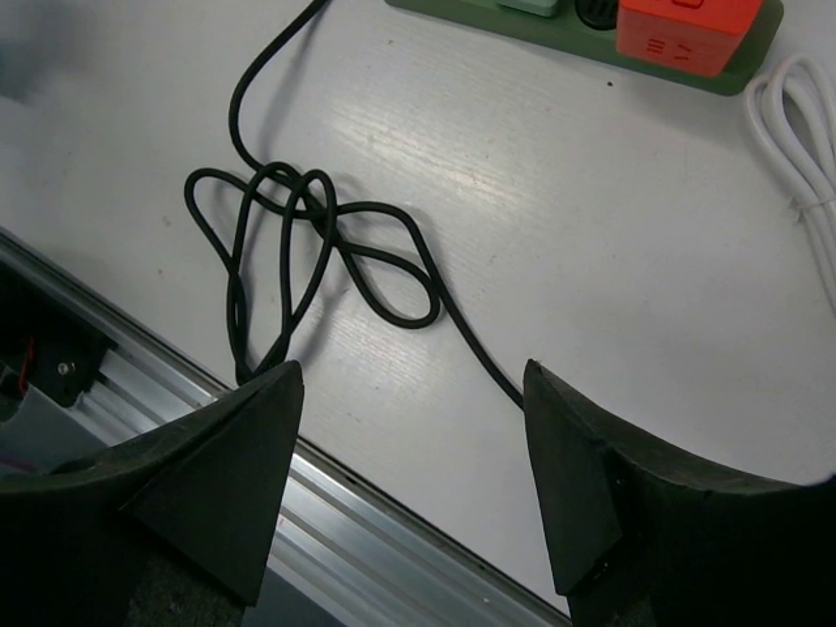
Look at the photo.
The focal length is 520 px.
**For someone opposite the camera, to bring the green power strip closer to the red adapter, should I say move it to your right or left?**
left

**From the camera's view, which side of the green power strip faces away from the red adapter, left or right, so a sideways reach there won't hit the red adapter?**
left

